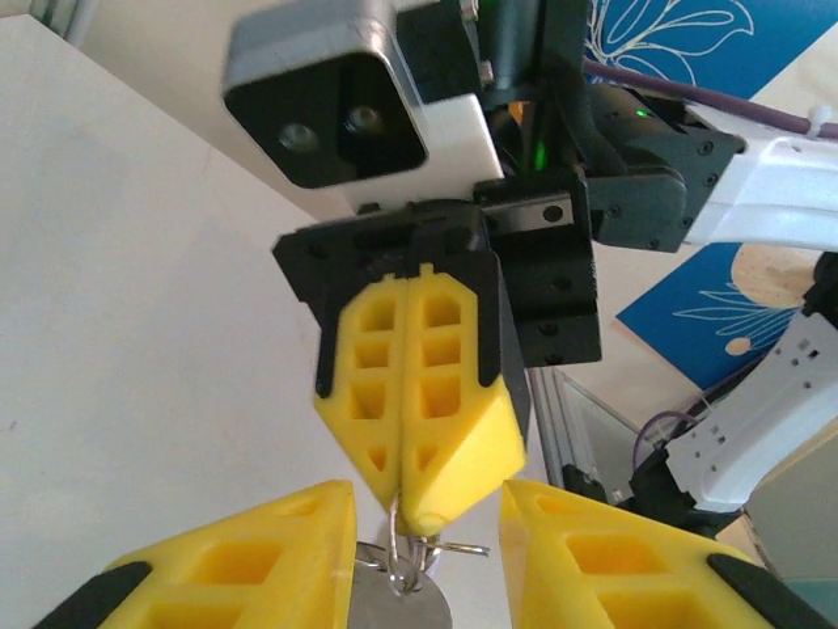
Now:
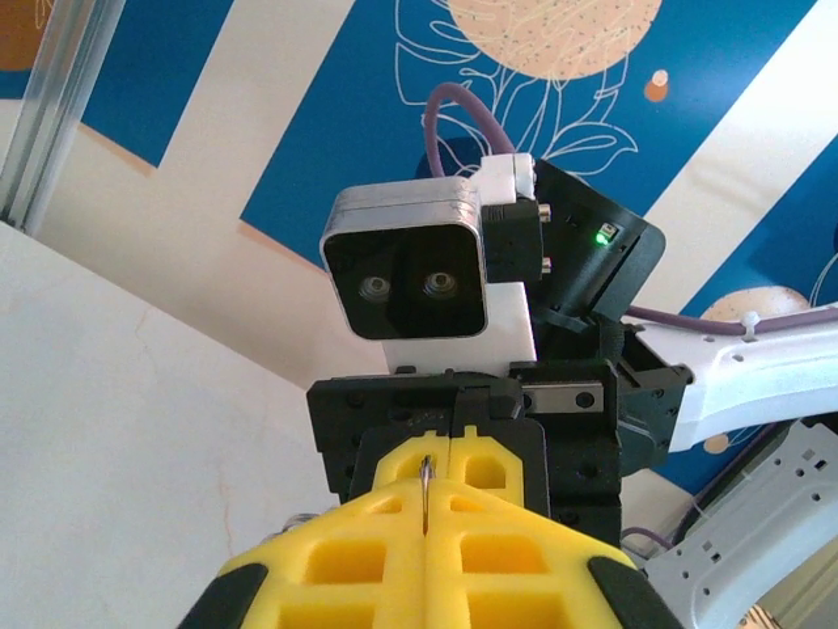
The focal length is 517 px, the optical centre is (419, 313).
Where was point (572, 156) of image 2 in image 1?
[680, 31]
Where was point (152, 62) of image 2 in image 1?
out of view
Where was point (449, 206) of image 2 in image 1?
moved
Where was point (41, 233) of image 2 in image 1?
[84, 47]
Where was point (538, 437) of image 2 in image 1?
moved
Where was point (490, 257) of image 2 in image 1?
moved
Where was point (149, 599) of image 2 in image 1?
[259, 429]
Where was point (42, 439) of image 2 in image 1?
[140, 271]
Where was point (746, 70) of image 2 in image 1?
out of view
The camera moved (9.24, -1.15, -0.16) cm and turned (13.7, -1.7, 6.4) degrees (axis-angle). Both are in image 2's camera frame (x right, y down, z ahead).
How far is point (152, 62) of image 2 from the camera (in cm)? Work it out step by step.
Same point in image 1: out of view, so can't triangulate
Depth by eye ≈ 58.1 cm
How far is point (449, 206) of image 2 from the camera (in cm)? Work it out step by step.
Same point in image 1: it moved, so can't triangulate
Depth by eye ≈ 13.2 cm
